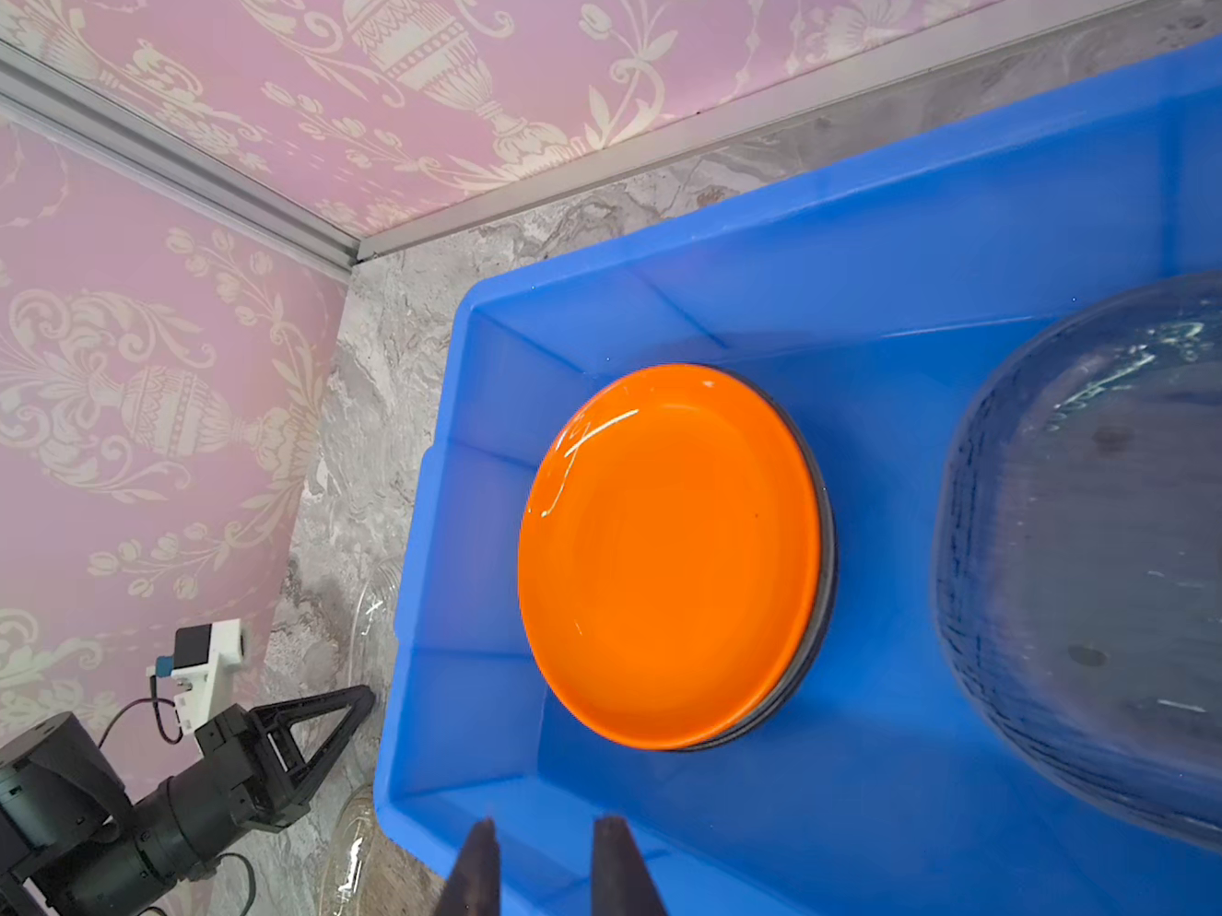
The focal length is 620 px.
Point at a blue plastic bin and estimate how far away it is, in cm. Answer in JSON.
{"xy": [915, 910], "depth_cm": 21.4}
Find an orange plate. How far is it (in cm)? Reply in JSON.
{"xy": [669, 537], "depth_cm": 27.4}
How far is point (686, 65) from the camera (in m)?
0.346
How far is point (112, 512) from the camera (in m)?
0.581
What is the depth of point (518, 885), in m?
0.227
